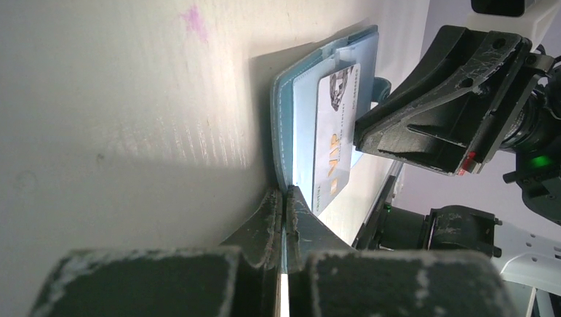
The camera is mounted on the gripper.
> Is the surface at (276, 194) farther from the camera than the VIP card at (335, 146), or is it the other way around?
Of the two, the surface at (276, 194) and the VIP card at (335, 146), the farther is the VIP card at (335, 146).
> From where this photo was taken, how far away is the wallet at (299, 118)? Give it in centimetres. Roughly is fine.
The depth at the wallet at (299, 118) is 13 centimetres.
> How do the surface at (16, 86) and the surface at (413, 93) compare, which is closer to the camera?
Of the two, the surface at (16, 86) and the surface at (413, 93), the one nearest the camera is the surface at (16, 86).
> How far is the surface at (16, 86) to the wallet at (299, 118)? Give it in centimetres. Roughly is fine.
The surface at (16, 86) and the wallet at (299, 118) are 10 centimetres apart.
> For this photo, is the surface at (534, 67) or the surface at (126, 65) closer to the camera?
The surface at (534, 67) and the surface at (126, 65) differ in depth, and the closer of them is the surface at (126, 65).
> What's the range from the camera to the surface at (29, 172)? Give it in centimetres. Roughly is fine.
Relative to the camera, the surface at (29, 172) sits at a depth of 6 centimetres.
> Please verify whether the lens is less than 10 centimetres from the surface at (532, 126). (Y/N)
N
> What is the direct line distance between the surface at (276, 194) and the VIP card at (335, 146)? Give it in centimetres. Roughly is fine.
The Euclidean distance from the surface at (276, 194) to the VIP card at (335, 146) measures 6 centimetres.
